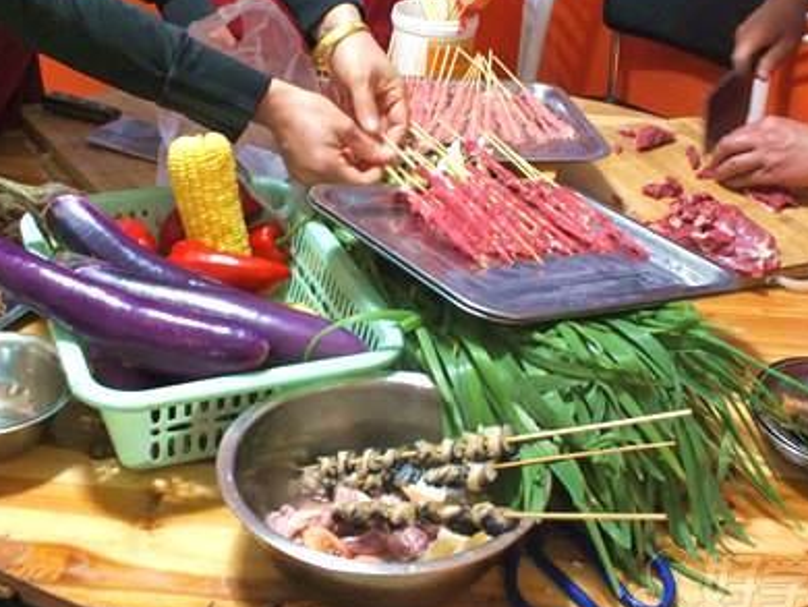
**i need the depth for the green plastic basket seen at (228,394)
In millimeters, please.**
1076 mm.

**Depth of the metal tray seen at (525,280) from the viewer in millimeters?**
1167 mm.

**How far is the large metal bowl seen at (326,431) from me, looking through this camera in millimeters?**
1104 mm.

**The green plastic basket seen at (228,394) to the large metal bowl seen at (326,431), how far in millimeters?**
82 mm.

